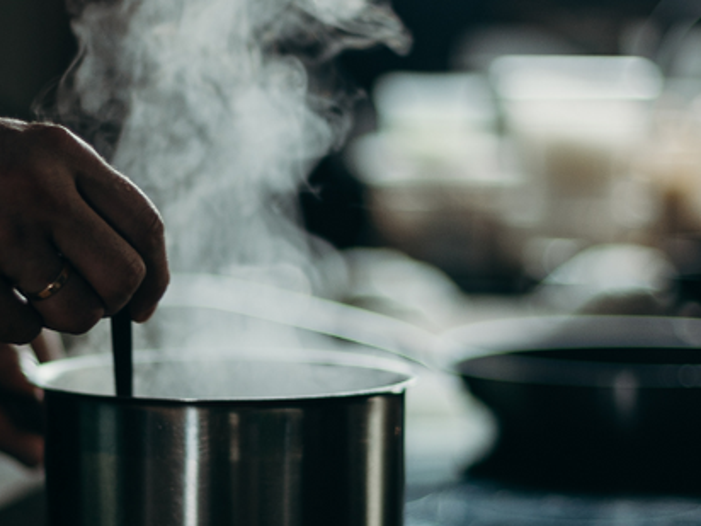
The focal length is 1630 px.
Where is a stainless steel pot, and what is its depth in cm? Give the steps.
Position in the image: (228, 479)
Opposite edges: (48, 479), (402, 482)
Apparent span = sqrt((402 - 48)**2 + (482 - 479)**2) = 354 px
Actual span ~ 16.0 cm
Distance = focal length * actual span / apparent span = 1630 * 16.0 / 354 = 73.7 cm
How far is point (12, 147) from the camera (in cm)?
73.1
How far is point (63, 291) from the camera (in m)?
0.753
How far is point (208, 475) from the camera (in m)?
0.723
